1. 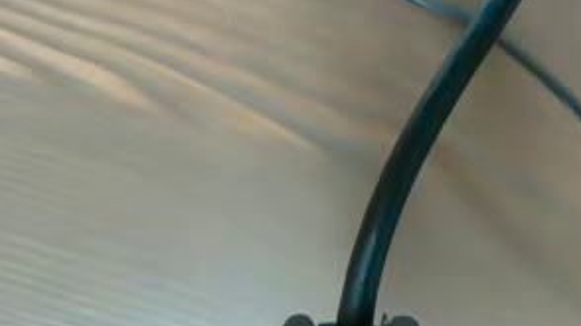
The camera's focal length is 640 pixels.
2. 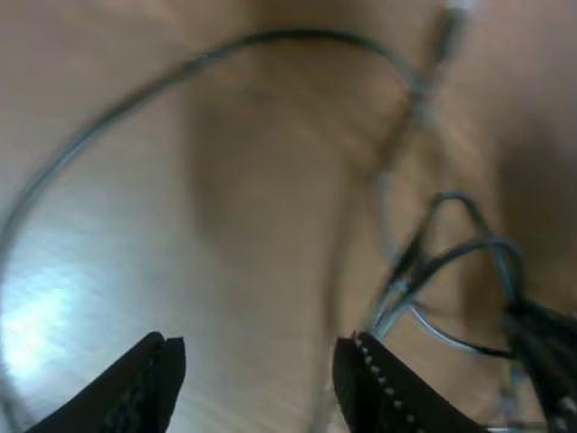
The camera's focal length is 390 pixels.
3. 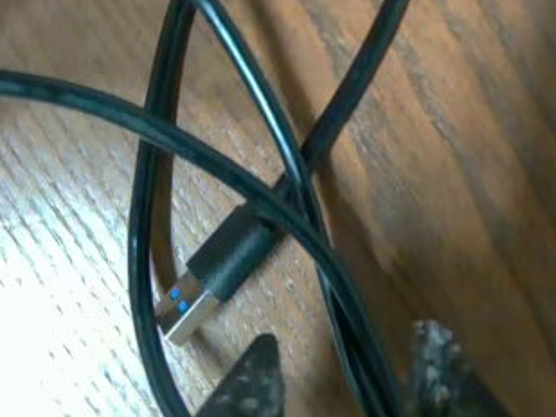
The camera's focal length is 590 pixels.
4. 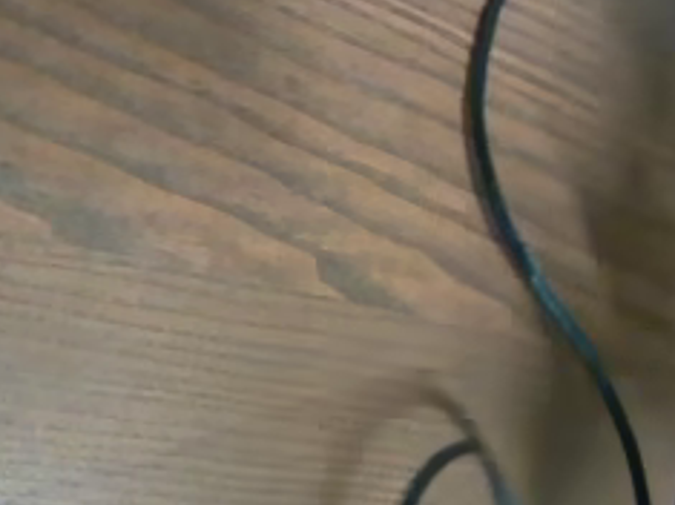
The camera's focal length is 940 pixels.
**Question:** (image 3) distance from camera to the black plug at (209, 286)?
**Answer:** ~121 mm

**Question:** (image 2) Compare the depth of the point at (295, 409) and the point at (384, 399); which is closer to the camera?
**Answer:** The point at (384, 399)

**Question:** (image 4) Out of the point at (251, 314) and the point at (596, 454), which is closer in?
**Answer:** The point at (251, 314)

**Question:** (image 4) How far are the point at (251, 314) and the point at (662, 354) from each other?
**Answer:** ~183 mm

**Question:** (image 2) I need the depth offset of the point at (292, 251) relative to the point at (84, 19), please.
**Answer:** ~52 mm

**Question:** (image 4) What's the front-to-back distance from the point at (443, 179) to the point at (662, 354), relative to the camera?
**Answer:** ~66 mm

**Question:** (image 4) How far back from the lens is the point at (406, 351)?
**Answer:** ~296 mm

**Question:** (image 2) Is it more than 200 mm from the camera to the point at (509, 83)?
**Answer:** Yes

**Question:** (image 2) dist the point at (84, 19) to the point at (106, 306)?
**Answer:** ~146 mm

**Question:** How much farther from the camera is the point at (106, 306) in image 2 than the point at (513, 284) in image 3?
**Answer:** 68 mm

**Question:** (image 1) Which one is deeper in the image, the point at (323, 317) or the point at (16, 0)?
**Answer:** The point at (16, 0)

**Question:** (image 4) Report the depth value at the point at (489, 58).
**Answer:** ~314 mm

